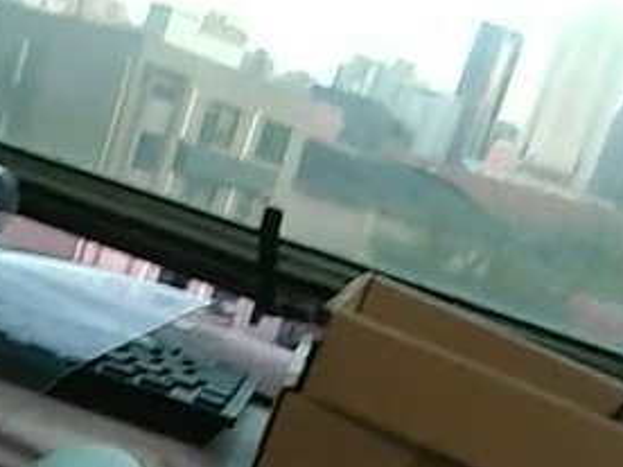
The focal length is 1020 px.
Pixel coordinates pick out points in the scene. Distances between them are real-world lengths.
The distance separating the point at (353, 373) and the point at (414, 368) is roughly twenty-three millimetres.
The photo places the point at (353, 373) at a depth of four hundred one millimetres.
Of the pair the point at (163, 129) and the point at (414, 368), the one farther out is the point at (163, 129).
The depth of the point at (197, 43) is seven hundred one millimetres.
